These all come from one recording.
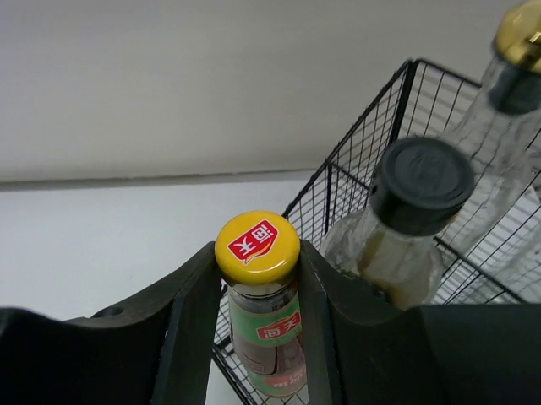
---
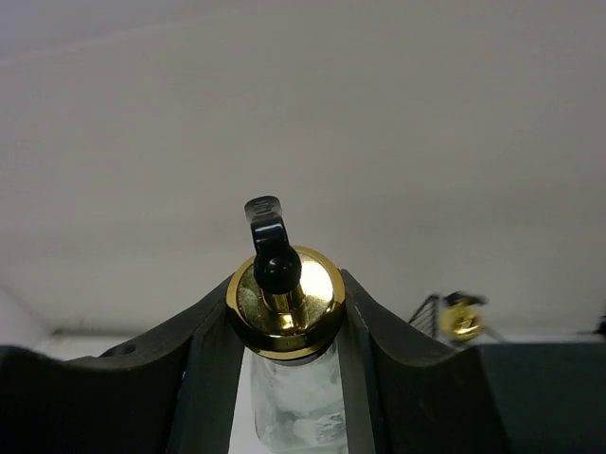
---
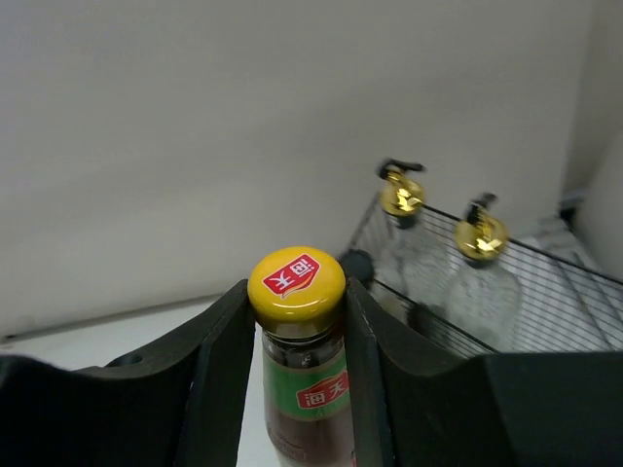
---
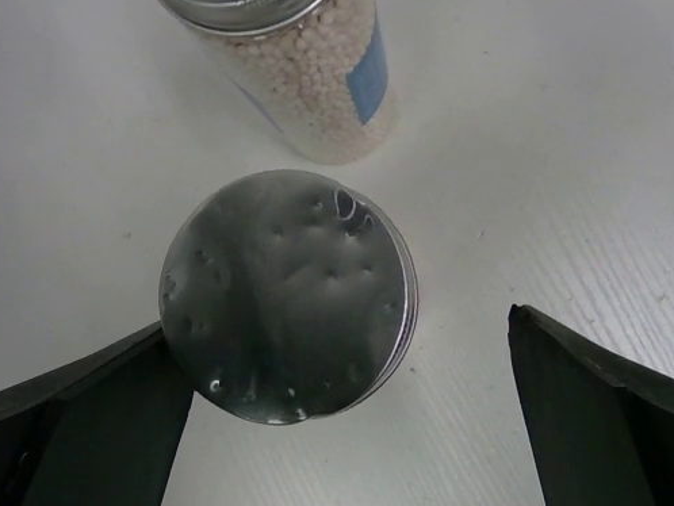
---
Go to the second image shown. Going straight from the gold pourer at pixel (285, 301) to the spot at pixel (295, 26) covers 0.380 m.
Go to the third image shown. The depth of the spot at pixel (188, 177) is 0.556 m.
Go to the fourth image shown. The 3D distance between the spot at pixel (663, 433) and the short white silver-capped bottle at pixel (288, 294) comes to 0.074 m.
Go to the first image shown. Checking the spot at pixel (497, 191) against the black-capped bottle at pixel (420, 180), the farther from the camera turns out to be the spot at pixel (497, 191).
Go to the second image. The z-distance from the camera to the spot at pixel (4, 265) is 0.762 m.
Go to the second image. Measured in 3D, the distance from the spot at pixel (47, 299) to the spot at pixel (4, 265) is 0.110 m.
